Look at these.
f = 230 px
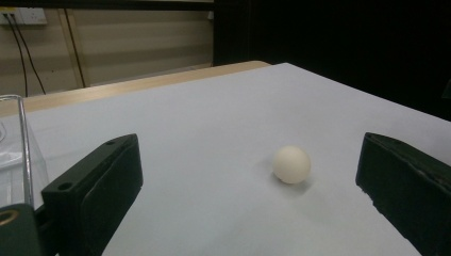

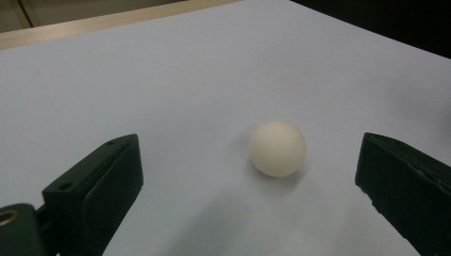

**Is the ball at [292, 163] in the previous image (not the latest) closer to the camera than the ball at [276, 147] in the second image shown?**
No.

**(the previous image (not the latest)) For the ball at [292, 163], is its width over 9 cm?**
No.

